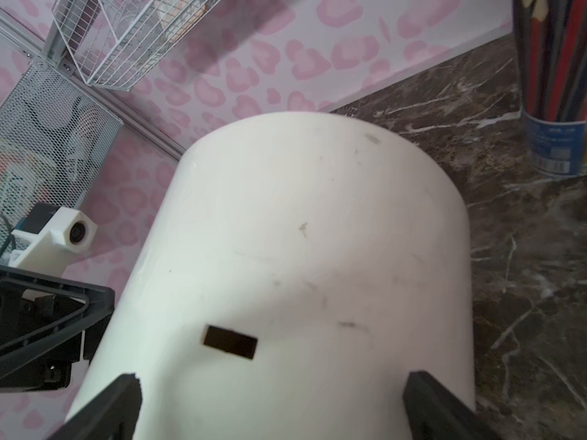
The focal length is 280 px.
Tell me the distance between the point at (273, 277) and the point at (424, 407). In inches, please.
2.4
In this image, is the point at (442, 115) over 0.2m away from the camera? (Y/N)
Y.
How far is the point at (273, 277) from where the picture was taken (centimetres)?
10.9
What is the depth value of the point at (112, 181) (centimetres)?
66.4
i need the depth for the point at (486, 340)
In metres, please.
0.256
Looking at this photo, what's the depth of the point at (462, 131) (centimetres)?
35.8
